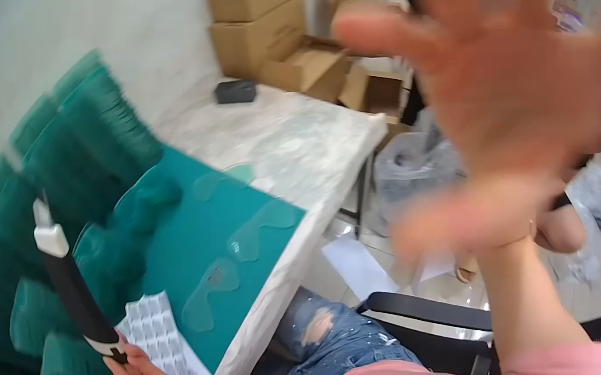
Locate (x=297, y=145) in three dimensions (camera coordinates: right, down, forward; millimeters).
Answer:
(-9, -99, 643)

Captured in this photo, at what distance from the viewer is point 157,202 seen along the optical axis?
1.874ft

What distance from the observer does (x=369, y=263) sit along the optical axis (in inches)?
49.58

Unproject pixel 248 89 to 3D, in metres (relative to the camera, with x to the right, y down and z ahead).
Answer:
(-0.163, -0.286, 0.763)

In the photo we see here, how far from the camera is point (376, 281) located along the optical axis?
1.164 meters

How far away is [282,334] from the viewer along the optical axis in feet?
1.735

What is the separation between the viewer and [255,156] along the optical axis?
0.645 meters

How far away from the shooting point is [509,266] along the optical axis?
0.192 m

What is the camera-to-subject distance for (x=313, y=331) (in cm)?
50.0

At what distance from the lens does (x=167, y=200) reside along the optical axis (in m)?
0.581

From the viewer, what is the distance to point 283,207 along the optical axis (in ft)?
1.904

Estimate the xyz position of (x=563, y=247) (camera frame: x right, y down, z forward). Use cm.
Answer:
(104.4, 26.6, 68.7)
